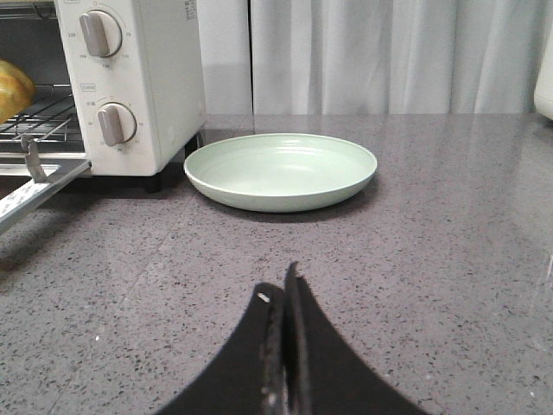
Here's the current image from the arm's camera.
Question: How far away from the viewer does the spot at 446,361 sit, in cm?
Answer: It's about 22.2 cm away.

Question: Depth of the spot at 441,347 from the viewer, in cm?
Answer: It's roughly 23.0 cm from the lens.

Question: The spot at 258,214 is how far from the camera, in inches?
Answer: 15.1 in.

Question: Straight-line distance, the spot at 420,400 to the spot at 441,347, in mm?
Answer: About 39 mm, straight-line.

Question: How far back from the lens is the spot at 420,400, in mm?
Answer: About 200 mm from the camera.

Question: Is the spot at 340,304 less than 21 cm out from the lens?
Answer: no

